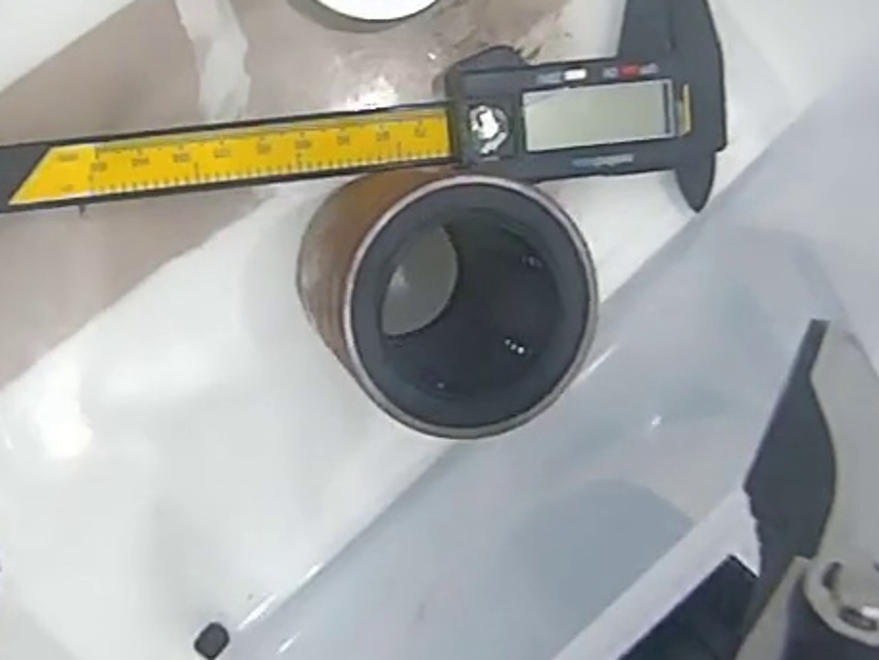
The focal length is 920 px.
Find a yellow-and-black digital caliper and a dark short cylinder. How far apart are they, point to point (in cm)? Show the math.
Yellow-and-black digital caliper: pixel (283, 150), depth ≈ 22.8 cm
Dark short cylinder: pixel (459, 311), depth ≈ 22.4 cm
Offset in the image plane ≈ 5.9 cm
Depth offset = 22.8 − 22.4 = 0.4 cm
Straight-line distance = √(offset in the image plane² + depth offset²) = √(5.9² + 0.4²) = 5.9 cm
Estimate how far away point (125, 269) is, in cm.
23.3
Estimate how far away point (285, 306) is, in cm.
24.0
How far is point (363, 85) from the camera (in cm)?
23.6
